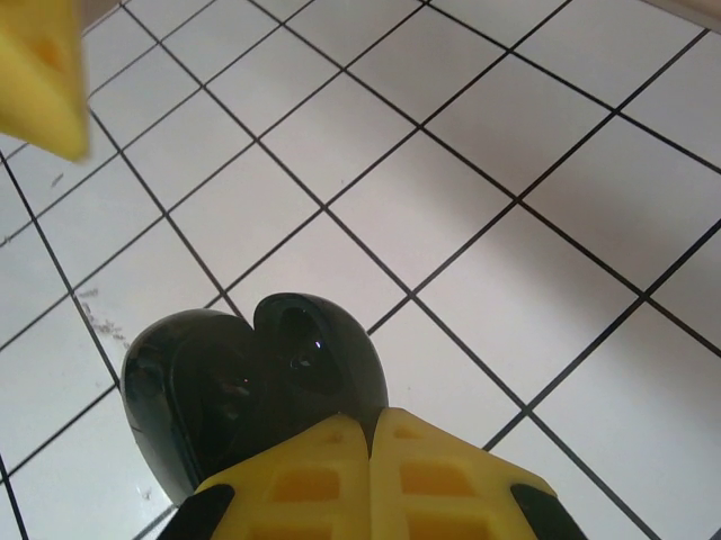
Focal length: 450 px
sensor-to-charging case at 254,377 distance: 3.4in
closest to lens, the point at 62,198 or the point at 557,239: The point at 557,239
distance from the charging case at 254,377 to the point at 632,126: 13.2in
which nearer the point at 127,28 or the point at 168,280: The point at 168,280
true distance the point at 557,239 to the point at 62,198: 16.9in
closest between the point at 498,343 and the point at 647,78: The point at 498,343
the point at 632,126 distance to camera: 12.3in
